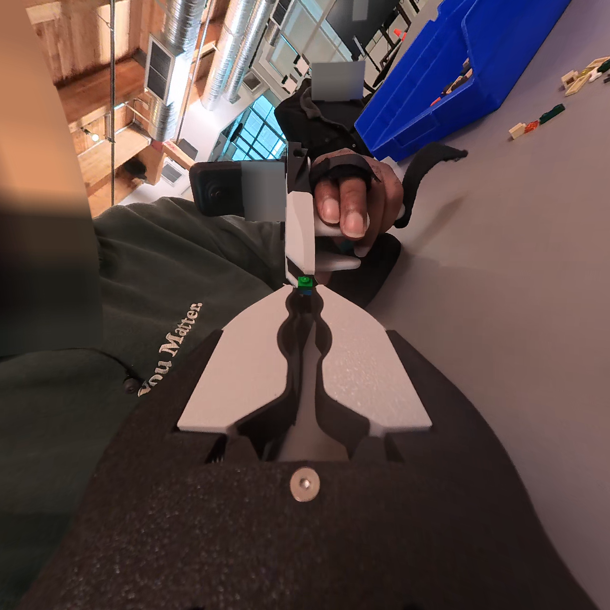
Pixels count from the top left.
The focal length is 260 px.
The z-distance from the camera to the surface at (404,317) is 23.2 centimetres.
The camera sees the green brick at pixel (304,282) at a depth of 13.7 centimetres.
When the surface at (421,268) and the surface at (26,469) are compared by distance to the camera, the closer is the surface at (26,469).
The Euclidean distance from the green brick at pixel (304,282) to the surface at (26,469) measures 22.8 centimetres.
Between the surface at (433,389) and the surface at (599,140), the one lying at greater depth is the surface at (599,140).
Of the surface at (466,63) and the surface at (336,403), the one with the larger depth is the surface at (466,63).
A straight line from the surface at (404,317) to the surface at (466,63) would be 53.8 centimetres long.
